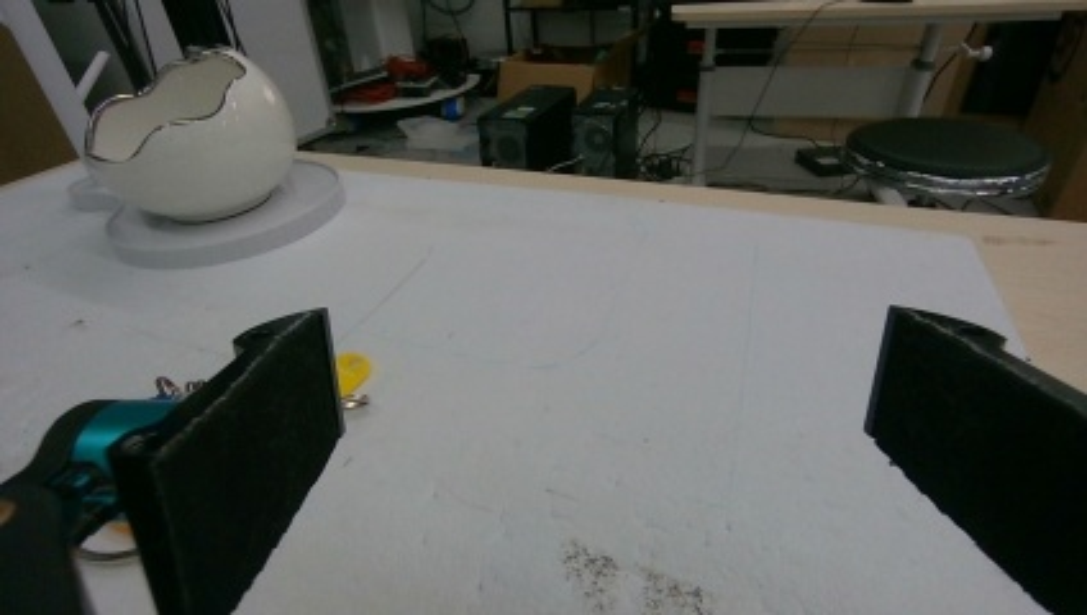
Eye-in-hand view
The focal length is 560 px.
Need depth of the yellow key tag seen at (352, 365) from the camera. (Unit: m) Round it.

0.27 m.

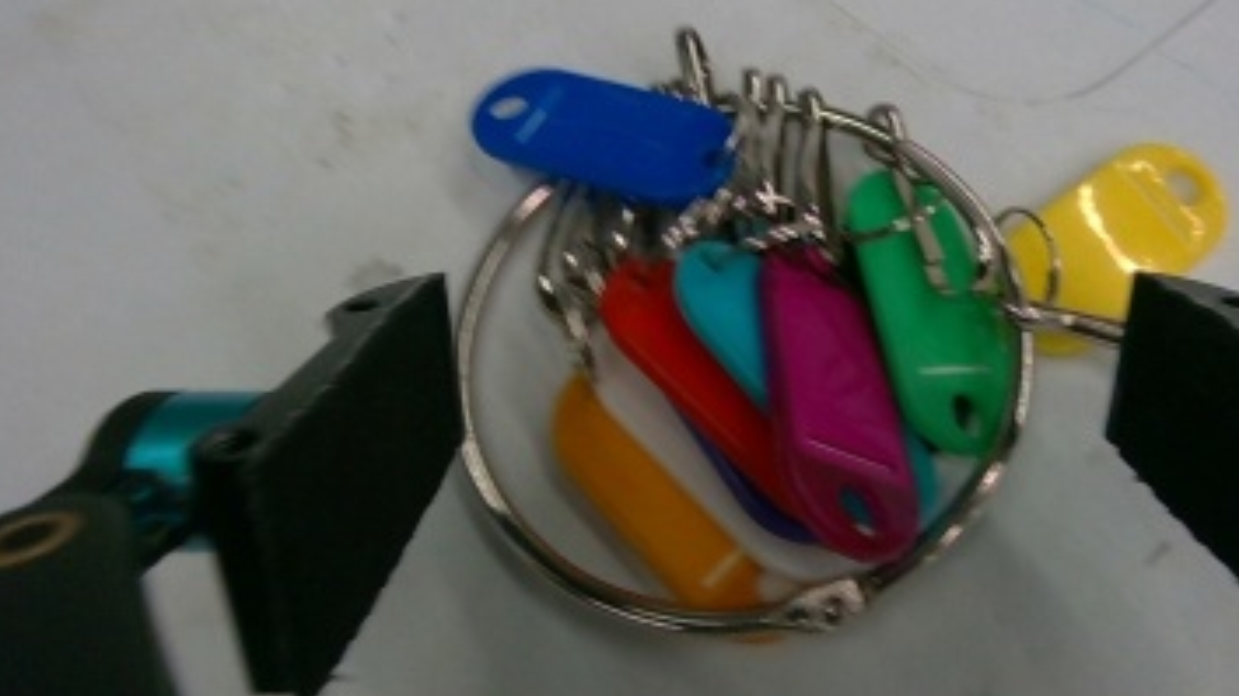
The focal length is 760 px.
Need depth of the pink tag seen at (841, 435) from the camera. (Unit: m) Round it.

0.09 m.

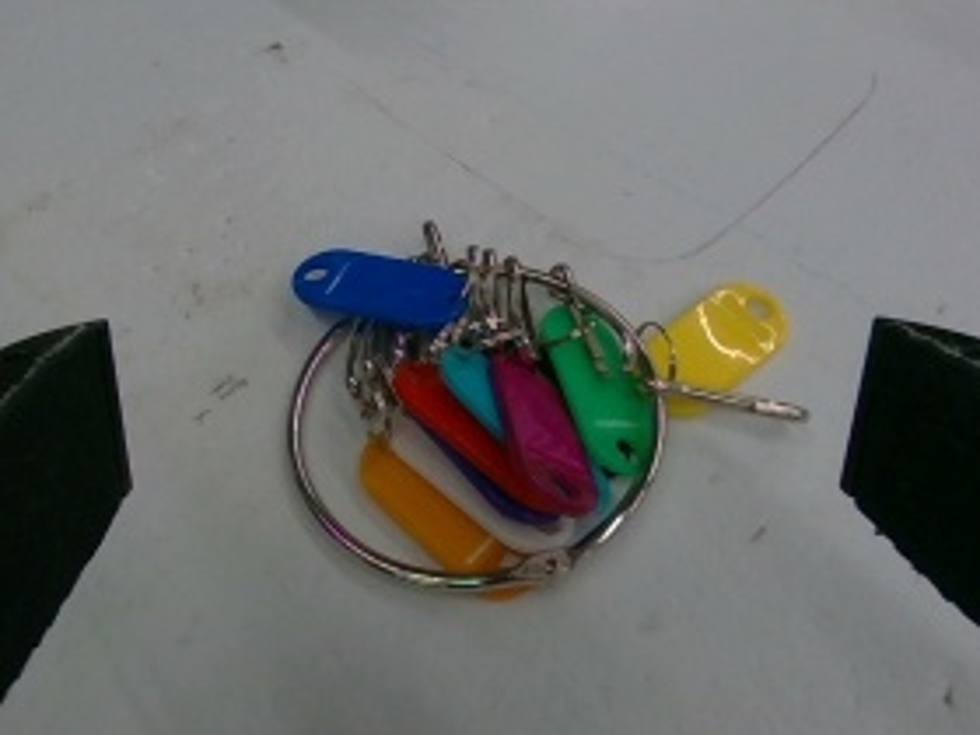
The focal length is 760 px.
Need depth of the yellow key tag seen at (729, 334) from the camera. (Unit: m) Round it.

0.19 m.

